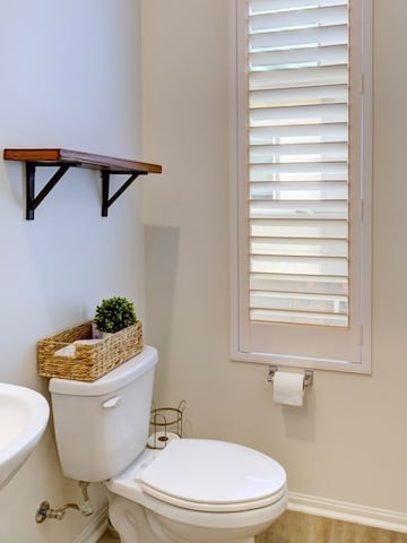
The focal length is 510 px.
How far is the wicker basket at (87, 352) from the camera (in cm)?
160.5
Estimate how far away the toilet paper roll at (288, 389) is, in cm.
205.1
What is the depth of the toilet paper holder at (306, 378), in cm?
210.2
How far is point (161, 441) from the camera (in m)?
2.04
